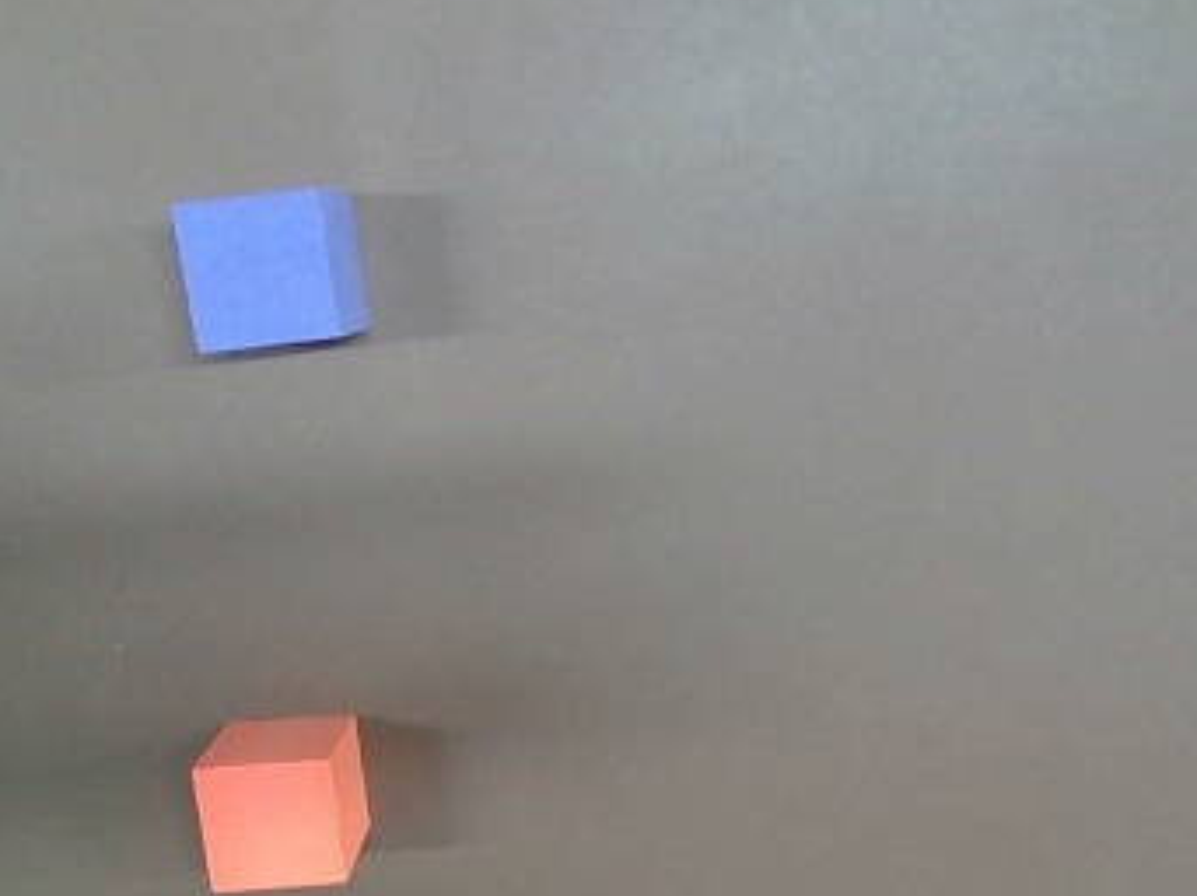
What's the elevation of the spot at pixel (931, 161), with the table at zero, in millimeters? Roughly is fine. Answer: around 0mm
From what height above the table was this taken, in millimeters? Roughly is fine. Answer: around 616mm
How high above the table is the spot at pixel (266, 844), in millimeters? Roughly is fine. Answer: around 61mm
